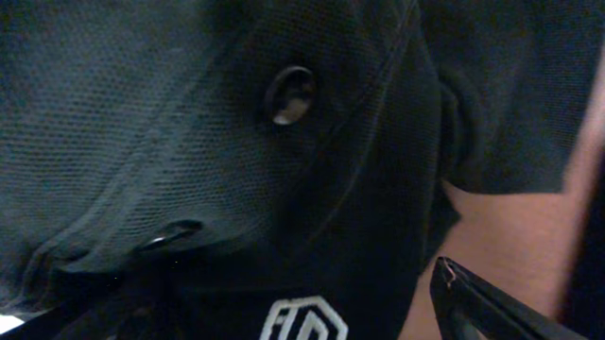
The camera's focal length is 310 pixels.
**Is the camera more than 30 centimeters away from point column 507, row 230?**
nope

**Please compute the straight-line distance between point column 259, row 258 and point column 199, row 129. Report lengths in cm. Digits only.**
4.3

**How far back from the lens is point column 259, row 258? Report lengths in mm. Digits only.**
86

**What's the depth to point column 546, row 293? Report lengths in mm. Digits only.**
169

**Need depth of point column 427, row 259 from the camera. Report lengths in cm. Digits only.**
14.4

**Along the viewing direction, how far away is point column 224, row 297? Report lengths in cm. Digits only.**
8.5

